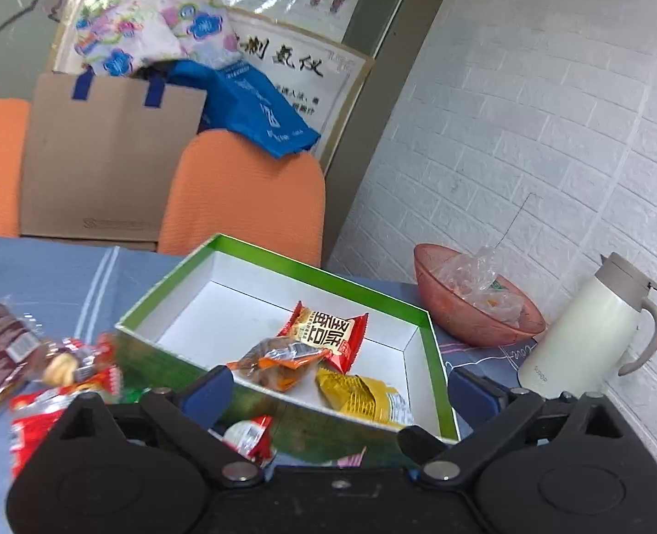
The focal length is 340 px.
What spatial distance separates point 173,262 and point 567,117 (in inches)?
29.05

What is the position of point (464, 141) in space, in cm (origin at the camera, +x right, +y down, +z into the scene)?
(32.7, -31.2, 75.1)

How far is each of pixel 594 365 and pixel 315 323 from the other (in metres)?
0.387

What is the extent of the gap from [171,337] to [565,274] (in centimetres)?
61.3

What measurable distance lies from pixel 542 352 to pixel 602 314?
11.1 cm

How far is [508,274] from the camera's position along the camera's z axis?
617mm

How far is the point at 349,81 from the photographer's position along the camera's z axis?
92.9 cm

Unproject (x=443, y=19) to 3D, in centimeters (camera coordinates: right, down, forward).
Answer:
(34.6, -78.9, 82.6)

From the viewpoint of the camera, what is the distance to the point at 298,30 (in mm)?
795

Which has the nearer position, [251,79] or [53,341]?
[53,341]

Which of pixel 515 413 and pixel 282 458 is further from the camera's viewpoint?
pixel 282 458

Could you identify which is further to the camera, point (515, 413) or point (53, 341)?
point (53, 341)

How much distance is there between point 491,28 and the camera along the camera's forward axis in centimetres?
66.5

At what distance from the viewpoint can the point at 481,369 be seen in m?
0.448

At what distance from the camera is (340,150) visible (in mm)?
1059

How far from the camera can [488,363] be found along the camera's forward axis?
46.5 centimetres

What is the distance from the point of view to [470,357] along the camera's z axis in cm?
46.4
